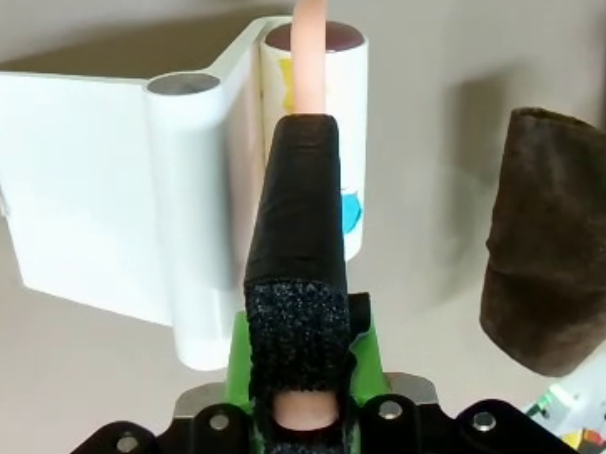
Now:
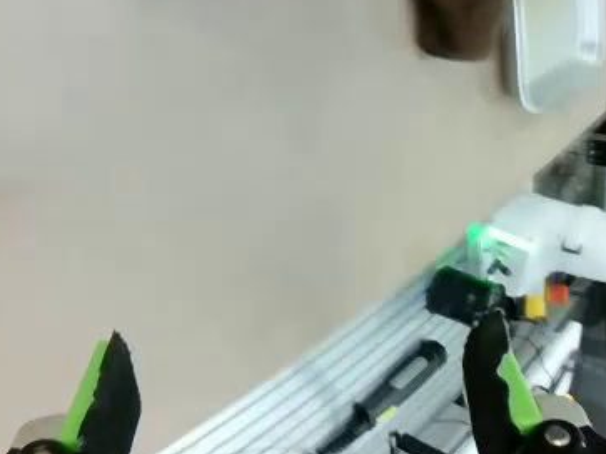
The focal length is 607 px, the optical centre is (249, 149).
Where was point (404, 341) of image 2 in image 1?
out of view
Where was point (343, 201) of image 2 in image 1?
hidden
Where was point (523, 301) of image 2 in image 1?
[557, 436]
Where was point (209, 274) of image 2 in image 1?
out of view
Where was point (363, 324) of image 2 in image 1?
out of view
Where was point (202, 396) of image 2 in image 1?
out of view
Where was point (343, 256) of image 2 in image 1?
out of view
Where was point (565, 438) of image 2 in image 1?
on the gripper
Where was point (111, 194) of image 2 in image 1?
out of view
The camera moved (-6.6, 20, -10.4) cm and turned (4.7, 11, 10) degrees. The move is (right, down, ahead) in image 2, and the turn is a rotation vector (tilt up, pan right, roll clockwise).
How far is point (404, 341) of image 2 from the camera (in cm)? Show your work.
Match in image 1: out of view, so can't triangulate
Depth ≈ 86.9 cm
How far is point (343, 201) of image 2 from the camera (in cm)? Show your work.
Match in image 1: hidden, so can't triangulate
Depth ≈ 49.8 cm
